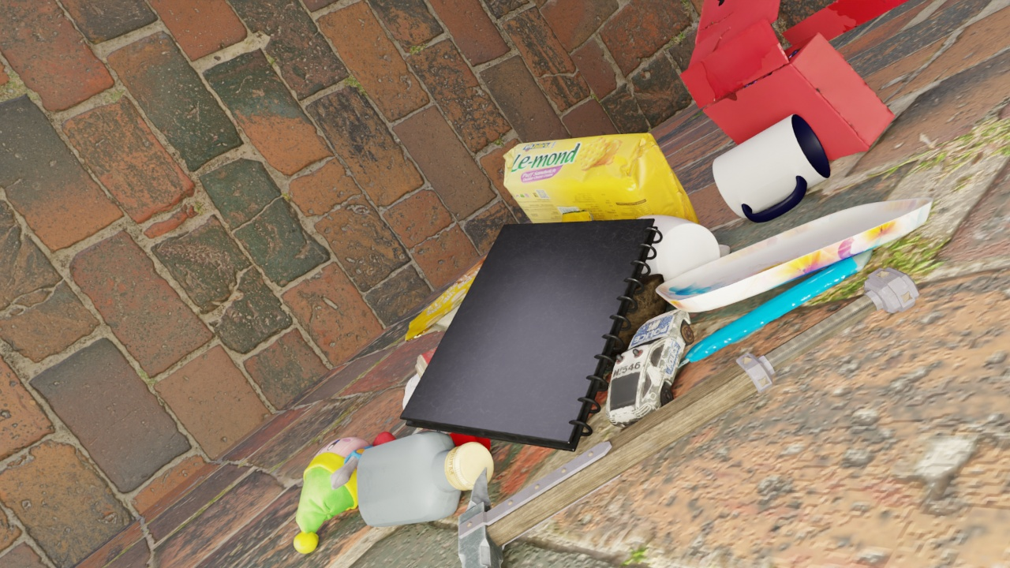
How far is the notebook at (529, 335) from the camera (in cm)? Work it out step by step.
Edges: (401, 417), (653, 221)
Physical span ≈ 27.3 cm
Span in pixels = sqrt((653 - 401)^2 + (417 - 221)^2) = 319 px
Focal length ≈ 720 px
Depth = focal length * physical span / span in pixels = 720 * 27.3 / 319 = 61.6 cm
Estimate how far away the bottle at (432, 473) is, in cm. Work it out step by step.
Edges: (357, 485), (493, 467)
Physical span ≈ 11.5 cm
Span in pixels = sqrt((493 - 357)^2 + (485 - 467)^2) = 137 px
Depth = focal length * physical span / span in pixels = 720 * 11.5 / 137 = 60.4 cm
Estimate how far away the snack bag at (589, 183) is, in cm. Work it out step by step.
Edges: (503, 177), (678, 178)
Physical span ≈ 20.9 cm
Span in pixels = sqrt((678 - 503)^2 + (178 - 177)^2) = 175 px
Depth = focal length * physical span / span in pixels = 720 * 20.9 / 175 = 86.0 cm
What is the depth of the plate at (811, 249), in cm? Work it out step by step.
Edges: (670, 303), (932, 199)
Physical span ≈ 21.5 cm
Span in pixels = sqrt((932 - 670)^2 + (303 - 199)^2) = 282 px
Depth = focal length * physical span / span in pixels = 720 * 21.5 / 282 = 54.9 cm
